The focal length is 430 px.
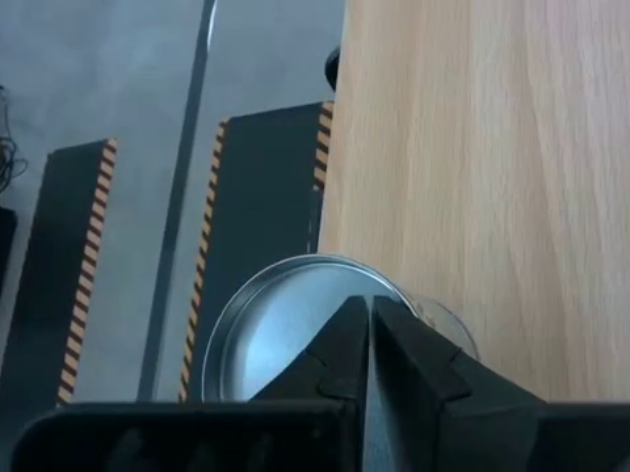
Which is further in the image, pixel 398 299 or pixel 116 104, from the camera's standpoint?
pixel 116 104

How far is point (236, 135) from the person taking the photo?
4.581ft

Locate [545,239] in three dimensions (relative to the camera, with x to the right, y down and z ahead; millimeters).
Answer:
(98, 1, 176)

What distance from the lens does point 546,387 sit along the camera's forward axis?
0.164 metres

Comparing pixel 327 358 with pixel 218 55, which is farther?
pixel 218 55

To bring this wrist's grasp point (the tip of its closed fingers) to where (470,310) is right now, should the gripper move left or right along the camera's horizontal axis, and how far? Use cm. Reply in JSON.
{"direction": "right", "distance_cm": 5.5}

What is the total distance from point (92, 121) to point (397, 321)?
7.186 ft

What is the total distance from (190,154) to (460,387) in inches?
65.82

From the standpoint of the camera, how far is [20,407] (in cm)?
174.6

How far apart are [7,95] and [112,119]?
3.048 feet

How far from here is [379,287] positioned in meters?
0.112

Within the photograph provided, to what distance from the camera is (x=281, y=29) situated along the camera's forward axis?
1.551 meters

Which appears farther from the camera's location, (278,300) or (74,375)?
(74,375)

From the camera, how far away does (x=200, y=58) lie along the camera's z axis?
67.55 inches

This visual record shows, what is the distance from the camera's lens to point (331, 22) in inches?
57.19

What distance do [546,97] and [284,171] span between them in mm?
1103

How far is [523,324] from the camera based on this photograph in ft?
0.567

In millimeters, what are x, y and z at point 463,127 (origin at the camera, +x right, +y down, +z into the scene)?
(72, -52, 202)

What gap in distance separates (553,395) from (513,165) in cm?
9.8

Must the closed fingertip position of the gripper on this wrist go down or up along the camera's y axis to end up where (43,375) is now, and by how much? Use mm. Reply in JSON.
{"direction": "down", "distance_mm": 540}

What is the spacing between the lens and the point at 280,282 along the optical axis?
0.400 ft

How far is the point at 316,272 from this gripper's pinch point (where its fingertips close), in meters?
0.020

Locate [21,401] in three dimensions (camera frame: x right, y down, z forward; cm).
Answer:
(-119.2, 67.5, 174.8)

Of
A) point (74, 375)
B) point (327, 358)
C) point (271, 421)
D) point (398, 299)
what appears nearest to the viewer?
point (271, 421)

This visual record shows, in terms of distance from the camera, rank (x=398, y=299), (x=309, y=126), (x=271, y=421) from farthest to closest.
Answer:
(x=309, y=126)
(x=398, y=299)
(x=271, y=421)

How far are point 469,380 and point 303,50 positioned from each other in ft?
5.151

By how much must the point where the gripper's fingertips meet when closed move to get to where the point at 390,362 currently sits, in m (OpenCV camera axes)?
(0.001, 0.004, -0.027)
